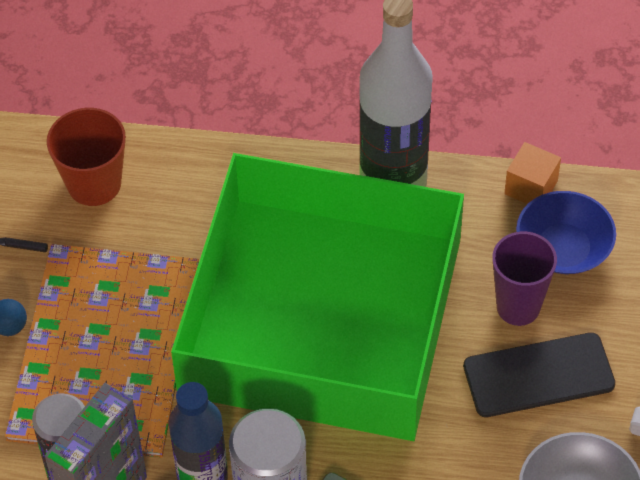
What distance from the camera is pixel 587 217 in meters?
2.22

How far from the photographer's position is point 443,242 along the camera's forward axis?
2.22 metres

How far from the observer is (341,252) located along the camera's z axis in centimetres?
221.1

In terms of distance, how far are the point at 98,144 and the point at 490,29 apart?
140.1cm

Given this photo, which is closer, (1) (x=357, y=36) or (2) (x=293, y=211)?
(2) (x=293, y=211)

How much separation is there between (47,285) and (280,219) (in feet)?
0.87

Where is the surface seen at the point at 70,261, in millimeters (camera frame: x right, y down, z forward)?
(-271, 23, 2201)

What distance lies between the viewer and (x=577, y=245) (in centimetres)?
221.0

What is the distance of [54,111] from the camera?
11.282ft

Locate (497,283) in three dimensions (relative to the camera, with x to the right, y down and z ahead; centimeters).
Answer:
(18.5, 4.5, 210.7)

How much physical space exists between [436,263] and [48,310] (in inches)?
16.59

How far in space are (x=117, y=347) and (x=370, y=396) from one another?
0.29 m

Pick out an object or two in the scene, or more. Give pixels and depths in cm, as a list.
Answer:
- book (105, 335): 214.8 cm
- box (100, 442): 191.0 cm

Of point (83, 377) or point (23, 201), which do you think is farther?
point (23, 201)

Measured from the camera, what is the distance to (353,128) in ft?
11.19

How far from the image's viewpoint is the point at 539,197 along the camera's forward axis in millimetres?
2213

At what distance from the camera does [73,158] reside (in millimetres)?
2263
